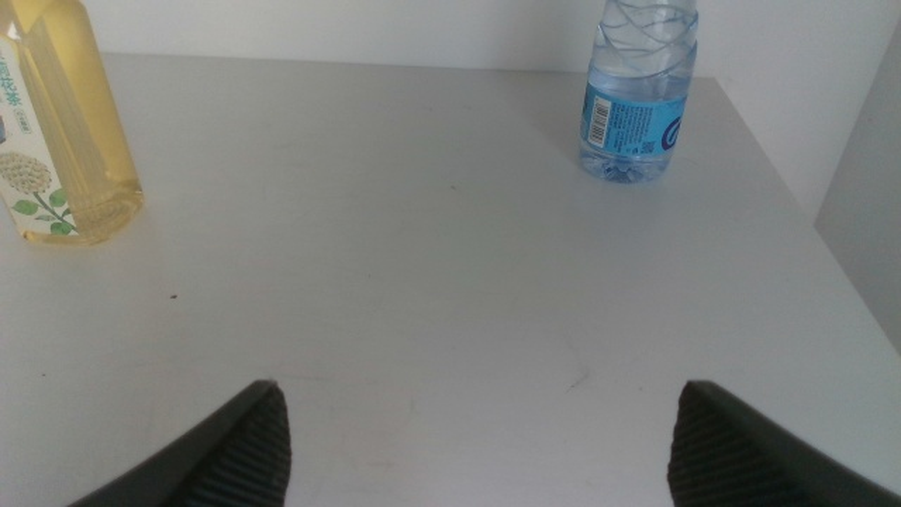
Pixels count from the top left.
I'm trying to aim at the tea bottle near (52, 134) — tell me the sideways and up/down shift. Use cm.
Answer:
21.7 cm left, then 1.2 cm up
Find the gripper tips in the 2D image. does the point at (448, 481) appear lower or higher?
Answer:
Lower
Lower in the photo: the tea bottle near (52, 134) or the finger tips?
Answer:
The finger tips
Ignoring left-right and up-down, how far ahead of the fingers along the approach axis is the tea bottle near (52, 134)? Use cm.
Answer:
Approximately 23.7 cm
